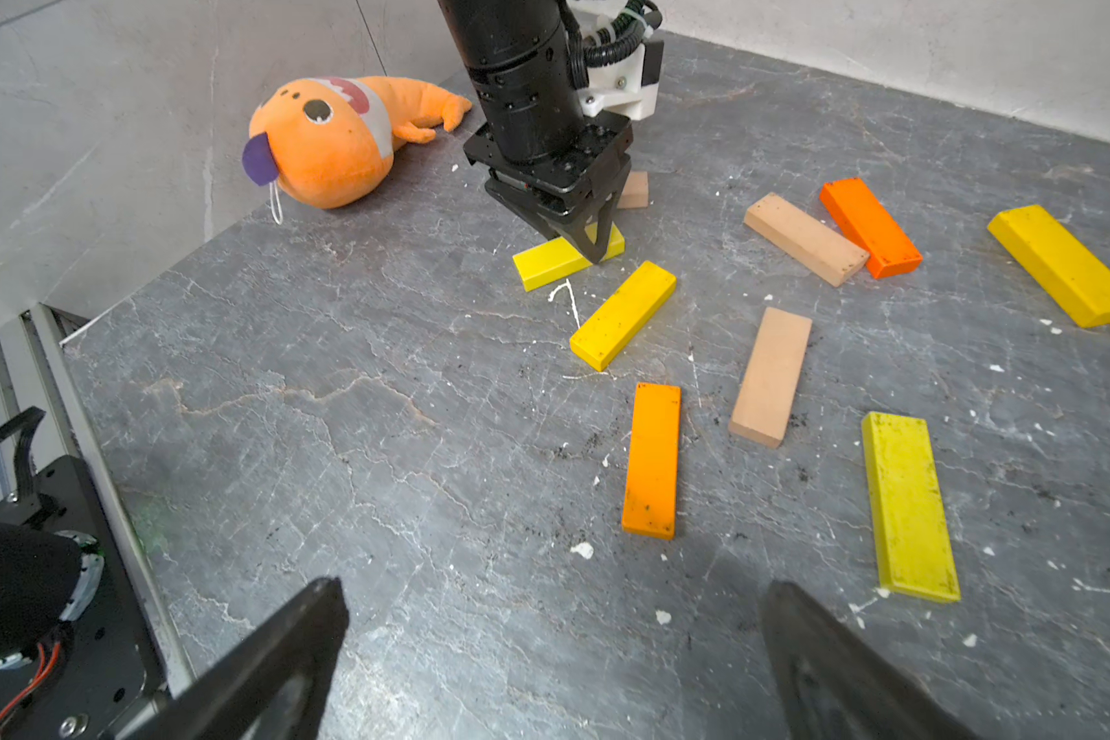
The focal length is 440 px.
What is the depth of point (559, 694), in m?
0.219
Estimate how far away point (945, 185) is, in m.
0.360
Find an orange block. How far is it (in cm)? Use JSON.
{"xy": [655, 459], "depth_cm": 25.9}
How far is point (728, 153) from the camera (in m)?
0.415
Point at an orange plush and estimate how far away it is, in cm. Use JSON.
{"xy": [324, 144], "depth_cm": 37.9}
